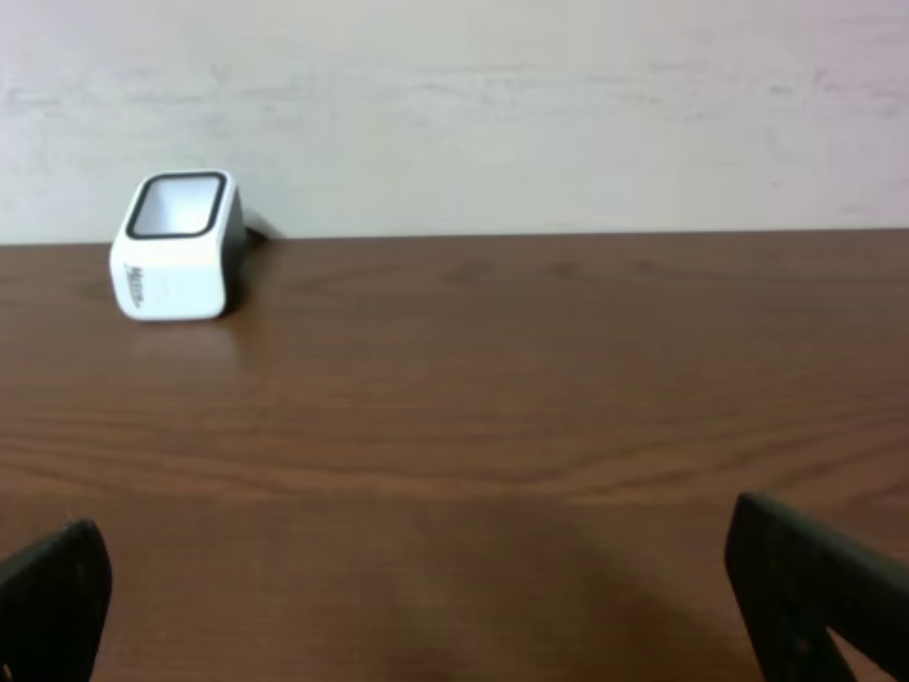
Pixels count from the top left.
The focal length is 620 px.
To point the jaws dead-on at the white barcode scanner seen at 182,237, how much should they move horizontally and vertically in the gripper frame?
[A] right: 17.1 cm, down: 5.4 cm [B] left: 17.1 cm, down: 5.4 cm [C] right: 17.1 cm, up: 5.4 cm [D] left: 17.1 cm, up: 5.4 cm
B
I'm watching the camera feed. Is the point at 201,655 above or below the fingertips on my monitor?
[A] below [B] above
A
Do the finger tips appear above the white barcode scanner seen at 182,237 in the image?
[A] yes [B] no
B
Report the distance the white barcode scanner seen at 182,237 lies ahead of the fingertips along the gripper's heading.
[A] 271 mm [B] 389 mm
B
